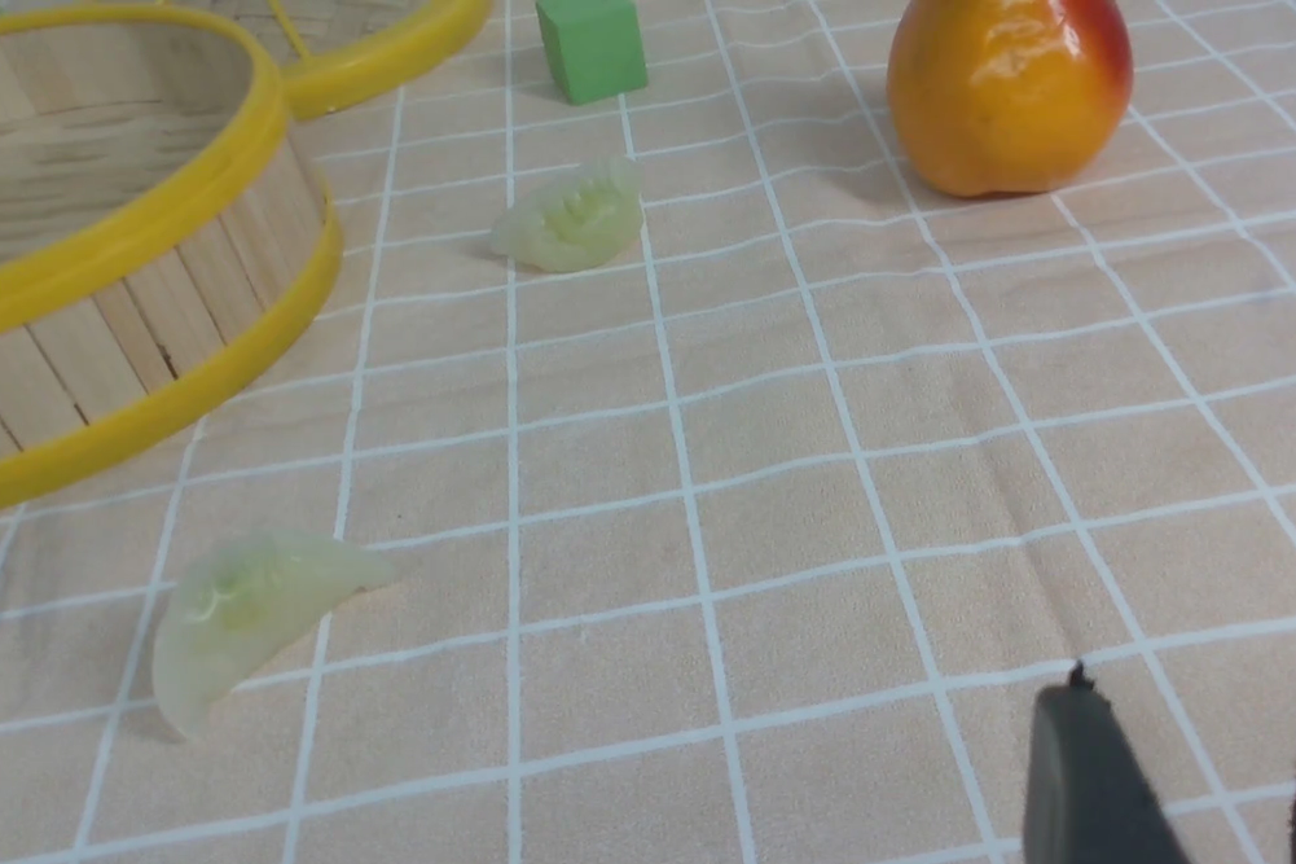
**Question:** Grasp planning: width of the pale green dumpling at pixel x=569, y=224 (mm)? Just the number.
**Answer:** 31

